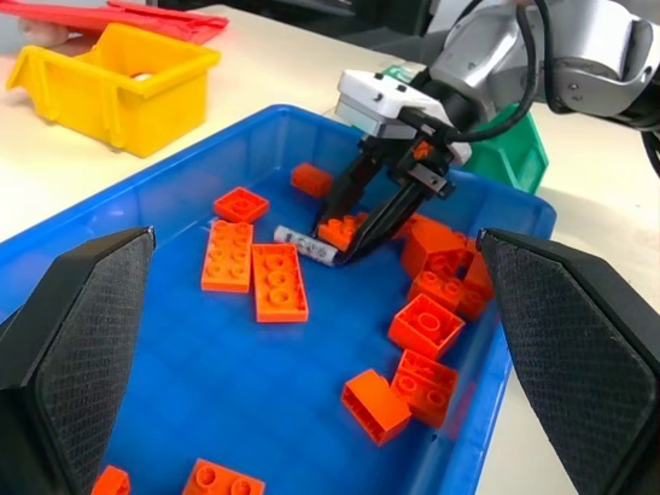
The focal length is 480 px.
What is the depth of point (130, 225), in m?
0.301
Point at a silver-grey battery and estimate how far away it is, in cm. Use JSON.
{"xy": [313, 248], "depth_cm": 32.8}
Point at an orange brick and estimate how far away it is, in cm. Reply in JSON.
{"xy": [229, 248], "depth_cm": 32.5}
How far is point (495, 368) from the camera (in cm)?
20.8
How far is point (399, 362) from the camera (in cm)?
25.8
